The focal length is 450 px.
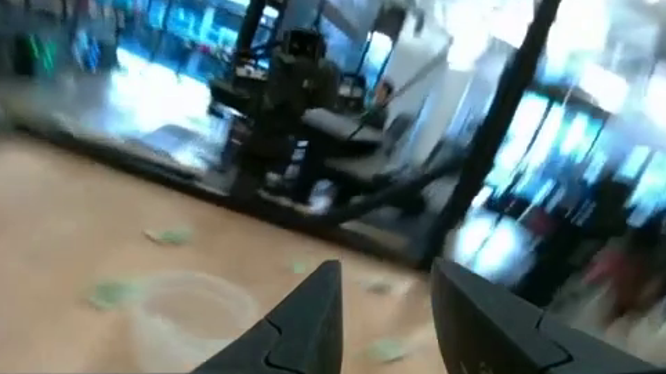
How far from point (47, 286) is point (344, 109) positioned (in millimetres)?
412

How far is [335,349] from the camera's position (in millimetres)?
85

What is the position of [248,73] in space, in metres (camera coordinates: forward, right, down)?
(0.586, -0.110, -0.147)

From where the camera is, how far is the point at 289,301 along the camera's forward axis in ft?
0.267

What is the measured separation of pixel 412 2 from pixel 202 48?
1.920m

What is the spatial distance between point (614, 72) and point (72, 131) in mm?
3540

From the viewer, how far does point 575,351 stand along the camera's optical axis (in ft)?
0.200

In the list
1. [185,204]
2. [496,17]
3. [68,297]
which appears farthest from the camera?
[496,17]

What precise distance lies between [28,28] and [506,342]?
4817 millimetres

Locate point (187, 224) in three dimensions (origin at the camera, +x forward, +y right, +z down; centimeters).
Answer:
(63.7, -20.6, 5.3)

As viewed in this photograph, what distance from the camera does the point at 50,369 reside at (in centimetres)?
31.1

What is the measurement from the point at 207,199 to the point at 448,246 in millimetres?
427

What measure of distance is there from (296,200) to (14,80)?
159.86 inches

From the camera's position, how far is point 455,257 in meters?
0.789

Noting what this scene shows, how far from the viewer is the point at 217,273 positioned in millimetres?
532

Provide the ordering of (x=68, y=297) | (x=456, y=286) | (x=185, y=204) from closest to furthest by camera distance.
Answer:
(x=456, y=286)
(x=68, y=297)
(x=185, y=204)

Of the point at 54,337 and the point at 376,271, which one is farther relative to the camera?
the point at 376,271

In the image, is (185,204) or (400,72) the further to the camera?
(400,72)

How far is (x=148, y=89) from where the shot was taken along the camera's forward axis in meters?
4.192

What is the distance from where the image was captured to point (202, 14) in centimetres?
407.2

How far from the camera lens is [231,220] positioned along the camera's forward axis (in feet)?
2.361

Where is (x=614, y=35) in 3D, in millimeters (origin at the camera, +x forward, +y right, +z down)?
(3179, 2031, -1098)

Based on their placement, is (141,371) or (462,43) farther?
(462,43)
